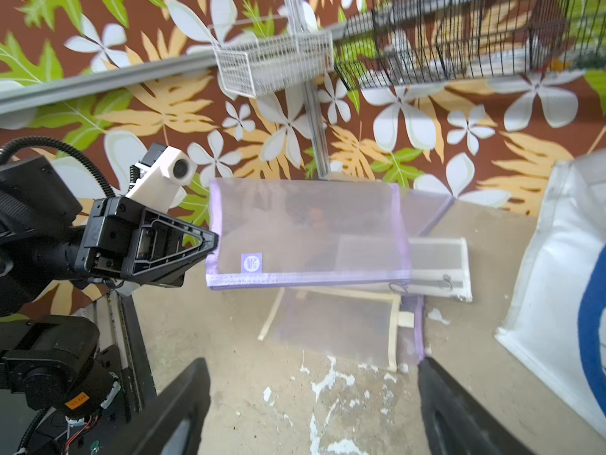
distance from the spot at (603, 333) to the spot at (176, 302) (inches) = 25.3
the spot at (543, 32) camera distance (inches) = 15.4
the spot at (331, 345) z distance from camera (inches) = 15.4
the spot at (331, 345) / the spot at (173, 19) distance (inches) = 27.7
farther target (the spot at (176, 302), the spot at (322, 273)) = spot at (176, 302)
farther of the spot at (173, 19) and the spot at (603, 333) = spot at (173, 19)
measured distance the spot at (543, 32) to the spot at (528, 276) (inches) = 15.2
